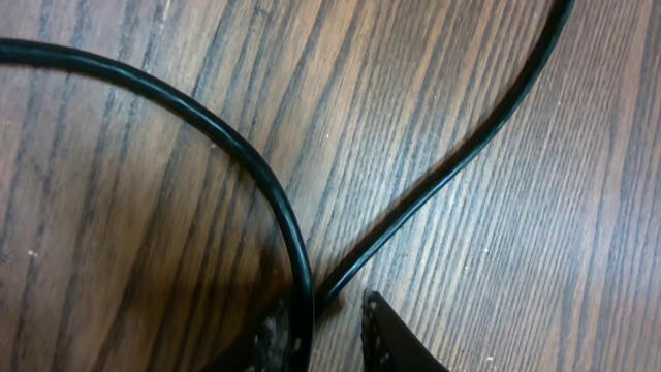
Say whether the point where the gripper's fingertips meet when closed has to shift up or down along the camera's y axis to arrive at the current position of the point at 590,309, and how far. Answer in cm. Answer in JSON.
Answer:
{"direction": "down", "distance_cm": 1.9}

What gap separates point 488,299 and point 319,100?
9.4cm

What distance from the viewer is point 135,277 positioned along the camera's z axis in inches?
3.30

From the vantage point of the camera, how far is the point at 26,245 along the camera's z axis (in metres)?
0.076

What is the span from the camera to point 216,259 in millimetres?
90

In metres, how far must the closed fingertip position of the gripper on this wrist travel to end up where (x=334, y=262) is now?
0.013

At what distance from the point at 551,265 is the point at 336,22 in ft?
0.403

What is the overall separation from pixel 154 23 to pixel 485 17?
0.101 m

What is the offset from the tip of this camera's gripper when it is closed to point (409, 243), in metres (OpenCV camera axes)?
(0.027, -0.015, 0.015)

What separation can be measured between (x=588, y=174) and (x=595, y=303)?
0.058 meters

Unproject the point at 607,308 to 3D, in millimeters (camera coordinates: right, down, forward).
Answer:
(123, 54, 148)

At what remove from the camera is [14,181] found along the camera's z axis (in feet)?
0.243

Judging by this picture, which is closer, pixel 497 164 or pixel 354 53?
pixel 354 53

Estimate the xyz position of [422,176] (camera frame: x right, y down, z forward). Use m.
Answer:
(0.030, -0.004, 0.109)

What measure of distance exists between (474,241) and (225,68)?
0.098 metres

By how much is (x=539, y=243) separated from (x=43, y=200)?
15.8 centimetres

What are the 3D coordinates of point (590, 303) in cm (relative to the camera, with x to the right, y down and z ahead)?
(11.2, 5.0, 14.3)

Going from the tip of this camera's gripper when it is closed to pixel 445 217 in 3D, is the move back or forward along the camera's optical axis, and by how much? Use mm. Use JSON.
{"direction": "forward", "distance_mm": 18}

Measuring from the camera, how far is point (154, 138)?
83 mm

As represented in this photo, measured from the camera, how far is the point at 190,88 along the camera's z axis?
0.276ft

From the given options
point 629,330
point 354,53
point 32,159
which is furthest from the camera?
point 629,330

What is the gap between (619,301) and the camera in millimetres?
150

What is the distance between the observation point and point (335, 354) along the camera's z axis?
0.105 meters

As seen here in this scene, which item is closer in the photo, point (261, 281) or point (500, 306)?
point (261, 281)

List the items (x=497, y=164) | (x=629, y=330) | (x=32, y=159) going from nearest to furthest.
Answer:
(x=32, y=159), (x=497, y=164), (x=629, y=330)

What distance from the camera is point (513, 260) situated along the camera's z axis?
4.97 inches
